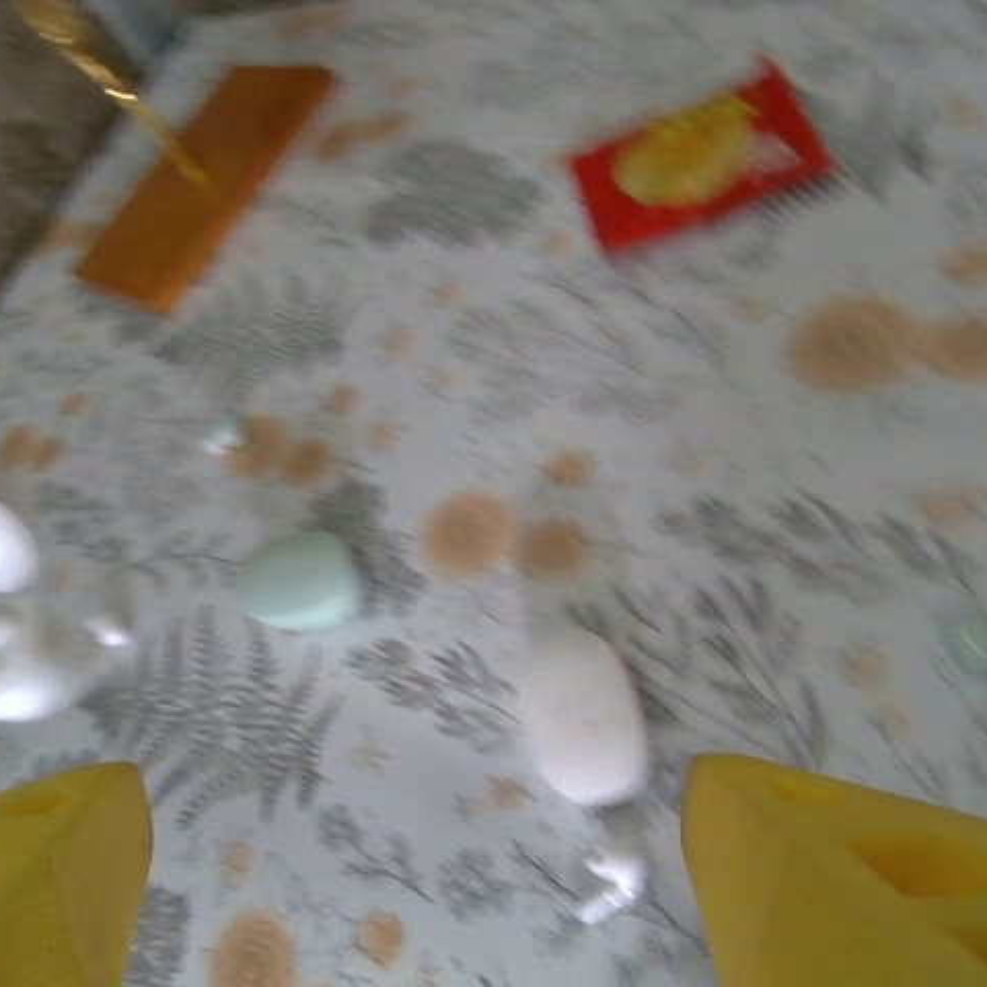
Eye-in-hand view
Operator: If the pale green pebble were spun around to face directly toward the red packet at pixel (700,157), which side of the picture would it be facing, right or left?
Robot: Right
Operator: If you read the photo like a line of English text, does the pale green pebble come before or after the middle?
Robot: Before
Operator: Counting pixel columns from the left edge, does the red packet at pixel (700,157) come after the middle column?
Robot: Yes
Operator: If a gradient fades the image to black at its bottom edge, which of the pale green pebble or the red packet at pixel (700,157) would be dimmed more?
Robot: The pale green pebble
